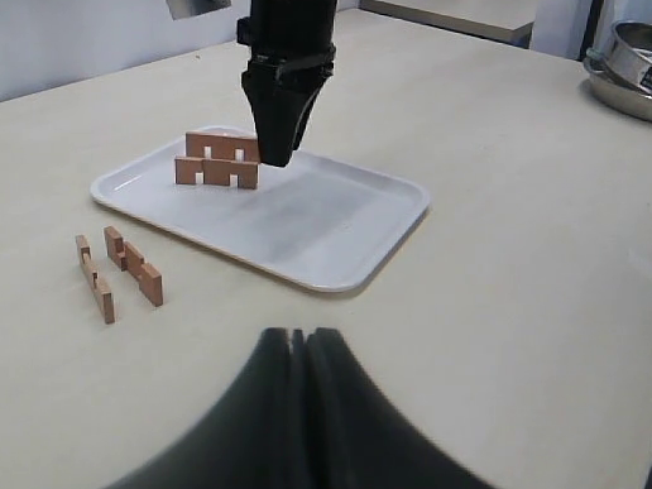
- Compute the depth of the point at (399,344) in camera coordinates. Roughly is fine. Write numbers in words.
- sixteen inches
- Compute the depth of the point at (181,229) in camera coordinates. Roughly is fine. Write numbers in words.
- nineteen inches
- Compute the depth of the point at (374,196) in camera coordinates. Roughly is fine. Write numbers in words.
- twenty-two inches
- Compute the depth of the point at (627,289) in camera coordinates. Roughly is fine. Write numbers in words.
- eighteen inches
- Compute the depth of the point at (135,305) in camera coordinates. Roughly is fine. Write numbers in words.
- sixteen inches
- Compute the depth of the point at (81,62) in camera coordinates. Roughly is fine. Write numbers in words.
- thirty inches
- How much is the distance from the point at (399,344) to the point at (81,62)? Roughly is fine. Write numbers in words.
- twenty-three inches
